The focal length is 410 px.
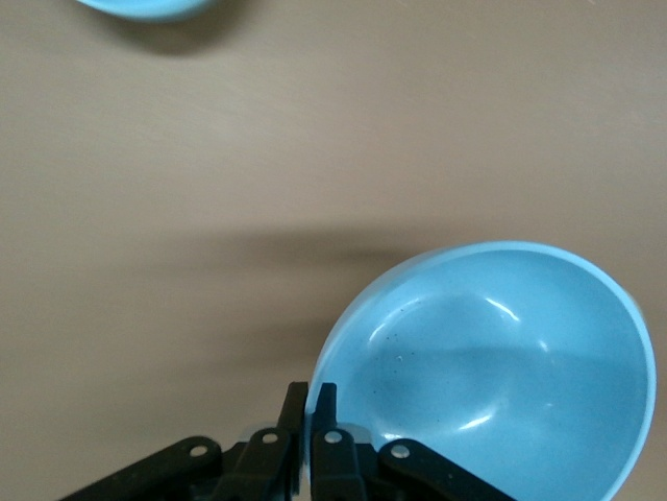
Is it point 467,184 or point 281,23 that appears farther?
point 467,184

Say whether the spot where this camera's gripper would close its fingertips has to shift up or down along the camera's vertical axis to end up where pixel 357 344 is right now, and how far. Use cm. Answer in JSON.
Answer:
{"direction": "up", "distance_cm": 2.1}

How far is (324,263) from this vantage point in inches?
12.23

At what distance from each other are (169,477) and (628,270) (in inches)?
15.52

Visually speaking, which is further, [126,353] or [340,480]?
[126,353]

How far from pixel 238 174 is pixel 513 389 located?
219 mm

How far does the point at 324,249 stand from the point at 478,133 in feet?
0.486

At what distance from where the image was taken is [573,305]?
163 mm

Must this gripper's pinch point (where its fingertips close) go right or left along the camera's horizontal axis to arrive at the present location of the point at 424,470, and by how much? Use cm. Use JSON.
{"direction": "right", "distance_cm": 3.3}

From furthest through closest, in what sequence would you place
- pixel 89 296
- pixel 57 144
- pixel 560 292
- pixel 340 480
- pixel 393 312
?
pixel 89 296, pixel 57 144, pixel 393 312, pixel 560 292, pixel 340 480

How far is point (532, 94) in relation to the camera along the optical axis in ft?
1.012

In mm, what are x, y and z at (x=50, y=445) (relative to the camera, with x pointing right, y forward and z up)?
(-219, 307, -145)

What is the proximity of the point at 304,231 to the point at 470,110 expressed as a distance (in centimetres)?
15.5

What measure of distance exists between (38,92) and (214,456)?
27.1 cm

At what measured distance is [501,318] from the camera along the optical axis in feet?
0.610

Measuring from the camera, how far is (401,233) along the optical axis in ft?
1.034

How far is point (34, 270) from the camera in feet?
0.919

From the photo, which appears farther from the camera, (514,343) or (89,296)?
(89,296)

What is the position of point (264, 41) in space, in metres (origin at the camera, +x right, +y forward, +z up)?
(-0.049, 0.272, 0.145)

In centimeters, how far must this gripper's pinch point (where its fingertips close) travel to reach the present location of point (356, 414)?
3.6

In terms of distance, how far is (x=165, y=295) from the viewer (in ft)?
0.975

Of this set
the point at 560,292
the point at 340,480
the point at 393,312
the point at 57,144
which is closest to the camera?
the point at 340,480

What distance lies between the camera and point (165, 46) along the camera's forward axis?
10.40 inches

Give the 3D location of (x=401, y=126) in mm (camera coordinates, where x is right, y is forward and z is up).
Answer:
(48, 299, 95)

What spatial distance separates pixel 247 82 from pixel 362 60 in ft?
0.270

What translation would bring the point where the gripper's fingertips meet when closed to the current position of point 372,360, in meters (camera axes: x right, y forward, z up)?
(0.027, 0.027, 0.012)

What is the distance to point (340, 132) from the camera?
11.53 inches
